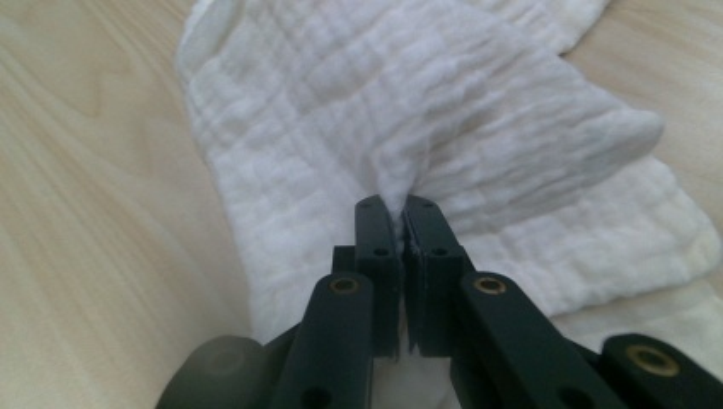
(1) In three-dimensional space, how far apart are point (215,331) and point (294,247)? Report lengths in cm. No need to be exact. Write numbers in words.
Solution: four centimetres
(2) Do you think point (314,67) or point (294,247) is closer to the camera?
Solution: point (294,247)
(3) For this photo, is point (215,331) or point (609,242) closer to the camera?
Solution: point (609,242)
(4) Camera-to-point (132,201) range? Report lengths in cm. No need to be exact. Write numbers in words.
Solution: thirteen centimetres
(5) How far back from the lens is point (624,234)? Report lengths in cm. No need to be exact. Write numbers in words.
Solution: nine centimetres
